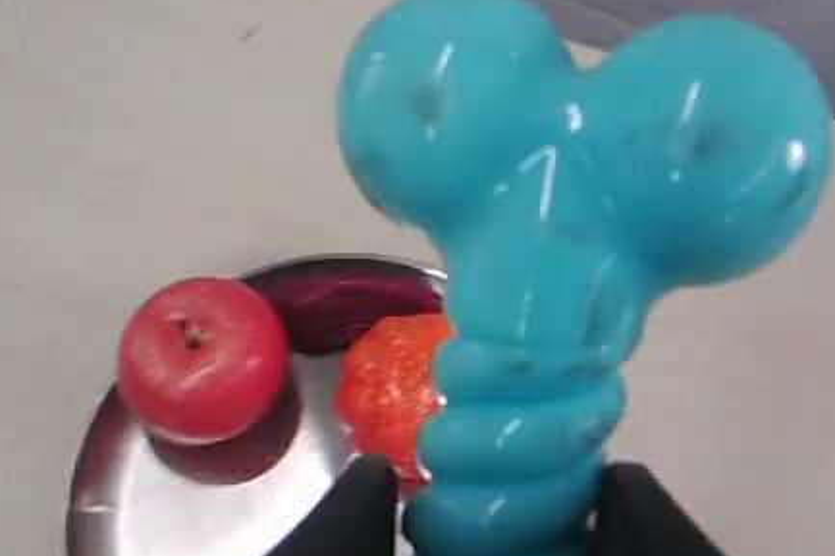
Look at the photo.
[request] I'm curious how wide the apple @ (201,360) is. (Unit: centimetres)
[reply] 7.9
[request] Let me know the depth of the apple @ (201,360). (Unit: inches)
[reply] 17.6
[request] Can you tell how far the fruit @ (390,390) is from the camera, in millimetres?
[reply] 457
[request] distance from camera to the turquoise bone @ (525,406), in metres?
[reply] 0.110
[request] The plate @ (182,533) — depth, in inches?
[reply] 18.8
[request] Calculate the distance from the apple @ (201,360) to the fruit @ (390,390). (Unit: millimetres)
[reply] 89
